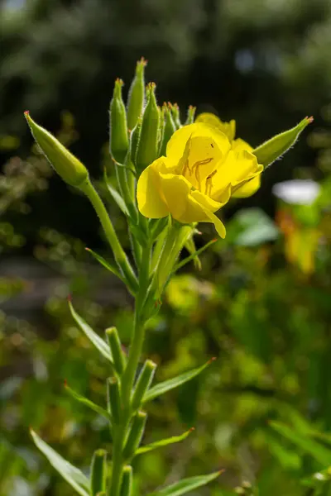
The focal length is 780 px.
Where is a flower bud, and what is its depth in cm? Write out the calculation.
Pixel: (148, 131)
Endpoints: (141, 171), (154, 83)
Size in pixels = √((154 - 141)² + (171 - 83)²) = 89 px
True size ≈ 2.8 cm
Distance from the camera = focal length · true size / size in pixels = 780 · 2.8 / 89 = 24.5 cm
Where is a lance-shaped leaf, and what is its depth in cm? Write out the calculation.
Pixel: (174, 382)
Endpoints: (143, 399), (214, 359)
Size in pixels = √((214 - 143)² + (399 - 359)²) = 81 px
True size ≈ 2.7 cm
Distance from the camera = focal length · true size / size in pixels = 780 · 2.7 / 81 = 26.0 cm
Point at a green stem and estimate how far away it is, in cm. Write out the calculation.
Pixel: (111, 236)
Endpoints: (86, 182), (136, 291)
Size in pixels = √((136 - 86)² + (291 - 182)²) = 120 px
True size ≈ 4.0 cm
Distance from the camera = focal length · true size / size in pixels = 780 · 4.0 / 120 = 26.0 cm
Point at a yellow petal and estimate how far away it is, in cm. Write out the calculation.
Pixel: (197, 135)
Endpoints: (166, 146), (228, 140)
Size in pixels = √((228 - 166)² + (146 - 140)²) = 62 px
True size ≈ 1.9 cm
Distance from the camera = focal length · true size / size in pixels = 780 · 1.9 / 62 = 23.9 cm
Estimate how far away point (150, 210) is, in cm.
22.9
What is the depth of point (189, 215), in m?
0.229
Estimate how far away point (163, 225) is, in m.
0.252
